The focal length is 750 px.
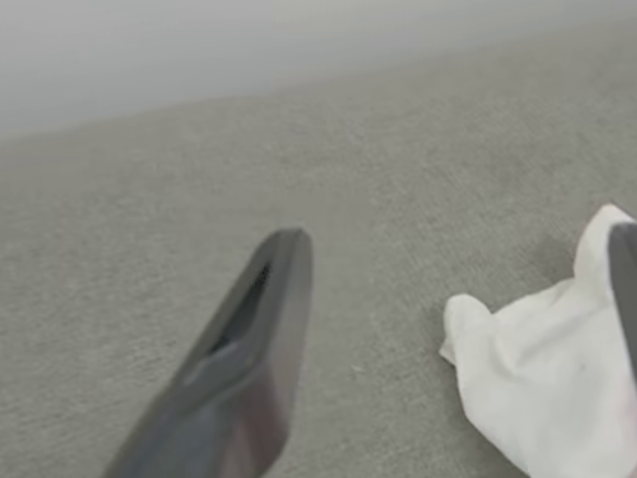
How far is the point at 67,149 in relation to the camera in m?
0.41

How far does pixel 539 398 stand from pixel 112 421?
0.16m

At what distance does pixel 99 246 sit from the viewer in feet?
1.19

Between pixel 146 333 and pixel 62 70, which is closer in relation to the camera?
pixel 146 333

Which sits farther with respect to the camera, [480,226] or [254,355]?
[480,226]

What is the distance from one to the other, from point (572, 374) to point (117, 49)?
0.38 metres

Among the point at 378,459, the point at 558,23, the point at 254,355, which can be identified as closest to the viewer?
the point at 254,355

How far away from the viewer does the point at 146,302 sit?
0.34 meters

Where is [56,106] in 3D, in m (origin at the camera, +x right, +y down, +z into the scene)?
(-0.173, -0.090, 0.532)

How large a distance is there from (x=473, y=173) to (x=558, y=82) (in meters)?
0.11

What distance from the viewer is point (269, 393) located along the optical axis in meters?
0.09

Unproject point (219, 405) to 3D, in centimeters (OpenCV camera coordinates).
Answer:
(-1.0, 1.7, 8.1)

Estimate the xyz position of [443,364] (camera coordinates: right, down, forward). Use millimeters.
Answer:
(51, 51, 306)

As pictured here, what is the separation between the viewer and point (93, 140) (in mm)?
413

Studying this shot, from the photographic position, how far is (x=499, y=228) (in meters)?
0.35

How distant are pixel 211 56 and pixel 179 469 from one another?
1.631 ft

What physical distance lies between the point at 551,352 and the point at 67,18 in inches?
14.59

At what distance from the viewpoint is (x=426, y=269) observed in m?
0.34

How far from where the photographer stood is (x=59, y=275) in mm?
352

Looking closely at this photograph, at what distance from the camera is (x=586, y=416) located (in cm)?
24.8

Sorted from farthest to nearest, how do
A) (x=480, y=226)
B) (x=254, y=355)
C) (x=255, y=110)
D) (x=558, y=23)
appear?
1. (x=558, y=23)
2. (x=255, y=110)
3. (x=480, y=226)
4. (x=254, y=355)

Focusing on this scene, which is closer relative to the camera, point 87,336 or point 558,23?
point 87,336
